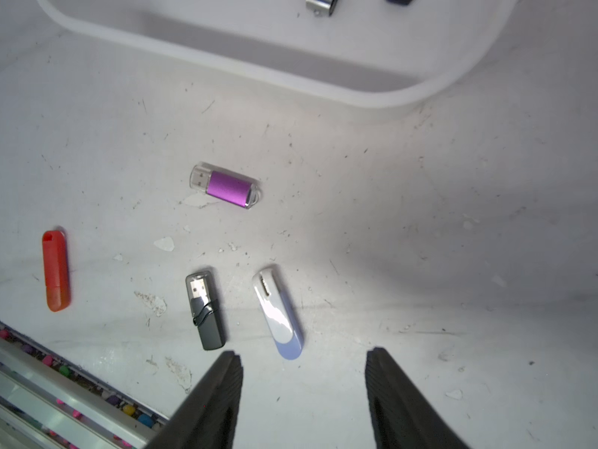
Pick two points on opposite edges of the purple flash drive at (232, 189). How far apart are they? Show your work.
Physical span ~ 5.4 cm
Edge pixels: (191, 174), (257, 199)
Span in pixels = sqrt((257 - 191)**2 + (199 - 174)**2) = 71 px
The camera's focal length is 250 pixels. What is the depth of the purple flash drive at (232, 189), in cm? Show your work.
Distance from the camera = focal length * physical span / span in pixels = 250 * 5.4 / 71 = 19.0 cm
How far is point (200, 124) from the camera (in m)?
0.192
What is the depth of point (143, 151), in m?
0.202
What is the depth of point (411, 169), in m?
0.163
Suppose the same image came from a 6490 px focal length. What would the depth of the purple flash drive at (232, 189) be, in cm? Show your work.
Distance from the camera = focal length * physical span / span in pixels = 6490 * 5.4 / 71 = 493.6 cm
